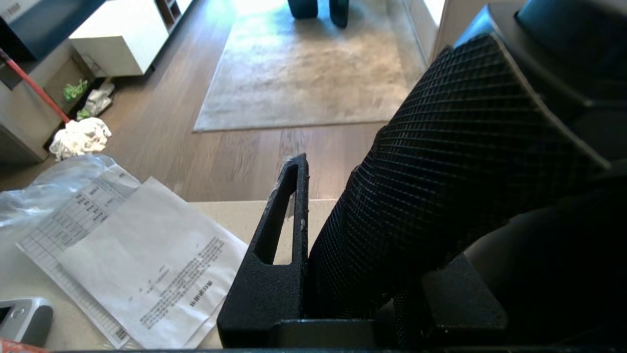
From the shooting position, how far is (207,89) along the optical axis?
2.332 m

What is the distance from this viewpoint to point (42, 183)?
0.593 metres

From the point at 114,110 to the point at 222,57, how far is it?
3.001ft

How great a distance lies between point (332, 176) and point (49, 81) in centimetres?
195.7

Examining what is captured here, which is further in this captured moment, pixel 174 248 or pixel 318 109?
pixel 318 109

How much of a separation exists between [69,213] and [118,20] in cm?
217.7

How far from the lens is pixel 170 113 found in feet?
7.223

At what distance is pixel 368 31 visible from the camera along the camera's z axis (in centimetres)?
262.5

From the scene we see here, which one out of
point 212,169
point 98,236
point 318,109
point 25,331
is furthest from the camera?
point 318,109

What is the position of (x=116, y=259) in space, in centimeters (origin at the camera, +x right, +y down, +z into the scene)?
(-34.6, 14.4, 55.5)

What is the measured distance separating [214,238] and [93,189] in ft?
0.882

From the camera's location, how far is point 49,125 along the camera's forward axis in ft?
6.647

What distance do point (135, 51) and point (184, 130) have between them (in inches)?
28.75

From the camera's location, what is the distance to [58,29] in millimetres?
2113

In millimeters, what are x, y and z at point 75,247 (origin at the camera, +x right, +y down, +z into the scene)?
(-427, 126, 565)

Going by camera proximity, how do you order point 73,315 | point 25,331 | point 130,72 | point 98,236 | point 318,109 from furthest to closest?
1. point 130,72
2. point 318,109
3. point 98,236
4. point 73,315
5. point 25,331

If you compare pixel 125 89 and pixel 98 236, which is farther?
pixel 125 89

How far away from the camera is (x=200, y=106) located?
2217mm

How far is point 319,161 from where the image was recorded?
1808mm

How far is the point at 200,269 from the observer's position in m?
0.533

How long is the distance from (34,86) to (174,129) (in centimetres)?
79.6

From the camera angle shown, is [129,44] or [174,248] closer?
[174,248]

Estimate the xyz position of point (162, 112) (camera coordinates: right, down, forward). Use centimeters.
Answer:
(-104.6, -46.3, 221.0)
